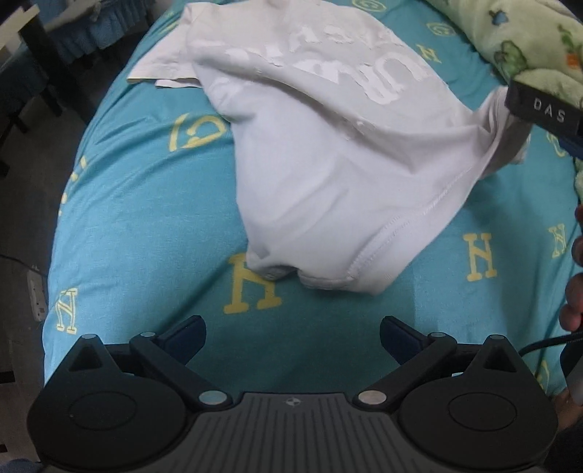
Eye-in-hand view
- the point at (515, 294) camera depth: 0.21 m
- range the point at (482, 291) to the point at (315, 181): 0.18 m
- range offset the point at (489, 235) behind the point at (246, 349): 0.04 m
- farther object (the point at (131, 158) | the point at (301, 306)): The point at (131, 158)
- depth of the point at (482, 291): 0.21 m
- the point at (315, 181) distance to camera: 0.18 m
